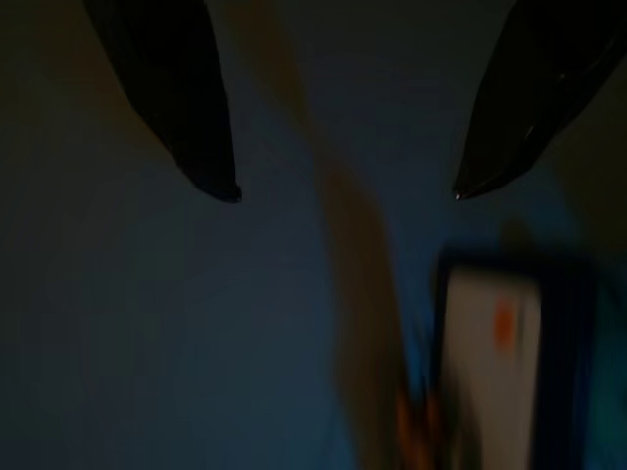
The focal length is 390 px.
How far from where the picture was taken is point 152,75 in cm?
6.6

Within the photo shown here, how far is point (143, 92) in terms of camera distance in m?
0.069

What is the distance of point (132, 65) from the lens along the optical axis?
0.213 feet

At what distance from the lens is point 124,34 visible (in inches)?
2.41

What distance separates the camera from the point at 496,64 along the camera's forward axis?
8.5cm

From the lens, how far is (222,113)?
89 millimetres

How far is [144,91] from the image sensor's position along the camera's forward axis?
0.069 m

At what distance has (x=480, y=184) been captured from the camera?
0.097 meters
